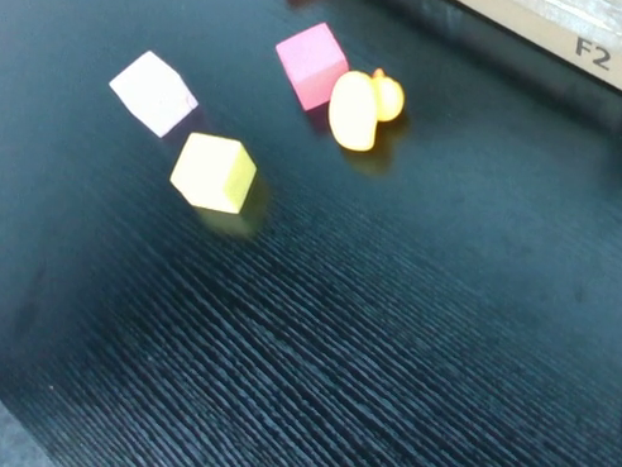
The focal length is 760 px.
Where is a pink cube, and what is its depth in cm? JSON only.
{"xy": [312, 58], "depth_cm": 50.5}
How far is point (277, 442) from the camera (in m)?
0.090
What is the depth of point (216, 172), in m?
0.463
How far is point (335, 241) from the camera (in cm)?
46.2
